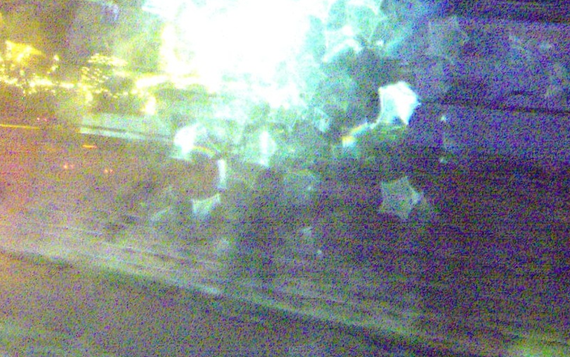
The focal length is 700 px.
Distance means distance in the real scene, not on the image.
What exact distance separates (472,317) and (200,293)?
11.5ft

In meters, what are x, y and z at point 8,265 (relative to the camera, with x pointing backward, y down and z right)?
(-9.78, 1.18, -3.88)

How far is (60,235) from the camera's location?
9.88m

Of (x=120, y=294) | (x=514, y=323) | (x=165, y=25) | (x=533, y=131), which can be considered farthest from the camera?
(x=165, y=25)

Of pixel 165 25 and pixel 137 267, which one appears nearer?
pixel 137 267

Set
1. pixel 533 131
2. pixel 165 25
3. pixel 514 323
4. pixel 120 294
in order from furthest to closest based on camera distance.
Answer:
pixel 165 25 → pixel 533 131 → pixel 120 294 → pixel 514 323

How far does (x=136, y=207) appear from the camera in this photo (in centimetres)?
969

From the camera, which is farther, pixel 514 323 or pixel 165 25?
pixel 165 25

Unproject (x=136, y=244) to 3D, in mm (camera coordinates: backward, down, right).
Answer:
(-9585, 880, -2048)

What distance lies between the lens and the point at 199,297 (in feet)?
29.5

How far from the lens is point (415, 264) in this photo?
28.5 ft

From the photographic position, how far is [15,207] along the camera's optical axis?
33.5 feet

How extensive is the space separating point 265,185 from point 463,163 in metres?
3.48

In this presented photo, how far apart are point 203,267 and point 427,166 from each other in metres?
4.03

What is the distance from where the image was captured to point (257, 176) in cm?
933

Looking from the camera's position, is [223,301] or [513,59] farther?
[513,59]

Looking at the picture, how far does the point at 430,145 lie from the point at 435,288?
306 centimetres

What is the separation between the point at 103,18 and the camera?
34656mm

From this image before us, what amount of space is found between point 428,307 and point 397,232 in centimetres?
98

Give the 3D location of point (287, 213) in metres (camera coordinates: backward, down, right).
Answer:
(-9.15, 0.44, 0.03)

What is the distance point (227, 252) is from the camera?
9.26 meters

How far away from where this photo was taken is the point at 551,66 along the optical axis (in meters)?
10.7

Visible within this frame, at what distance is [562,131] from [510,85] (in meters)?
1.05
